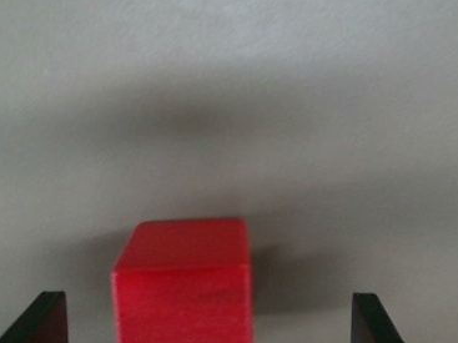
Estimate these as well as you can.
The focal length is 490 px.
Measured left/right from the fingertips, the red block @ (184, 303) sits 11mm to the left.
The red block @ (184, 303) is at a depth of 178mm.
